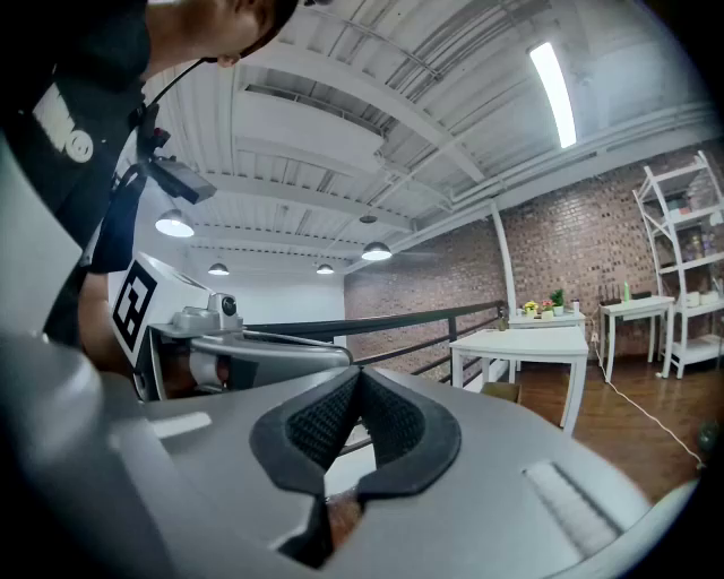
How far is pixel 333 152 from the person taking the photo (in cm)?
190.8

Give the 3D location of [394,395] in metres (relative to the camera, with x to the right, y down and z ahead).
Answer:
(0.016, 0.054, 0.075)

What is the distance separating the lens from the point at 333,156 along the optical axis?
1.983 m

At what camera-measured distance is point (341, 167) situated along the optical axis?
223.4cm

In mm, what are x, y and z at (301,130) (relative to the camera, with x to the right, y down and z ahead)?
(-701, -1793, 1517)

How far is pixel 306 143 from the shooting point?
169.9 centimetres

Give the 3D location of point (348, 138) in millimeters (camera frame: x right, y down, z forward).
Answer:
(-161, -1814, 1728)

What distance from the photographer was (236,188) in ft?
7.605

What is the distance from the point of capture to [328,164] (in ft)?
7.003

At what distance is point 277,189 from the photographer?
8.760 ft

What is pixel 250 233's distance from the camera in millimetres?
3931

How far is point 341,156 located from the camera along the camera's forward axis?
6.564 ft
